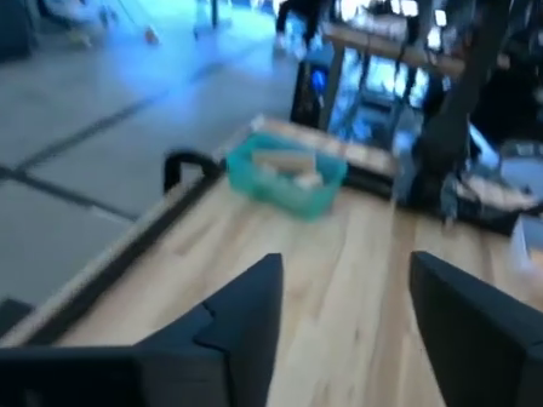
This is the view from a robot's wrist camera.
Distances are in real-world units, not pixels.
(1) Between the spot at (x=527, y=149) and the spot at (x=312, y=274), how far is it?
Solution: 2.20m
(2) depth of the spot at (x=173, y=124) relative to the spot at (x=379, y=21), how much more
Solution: 0.77m
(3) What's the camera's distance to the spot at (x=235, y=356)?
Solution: 0.06m
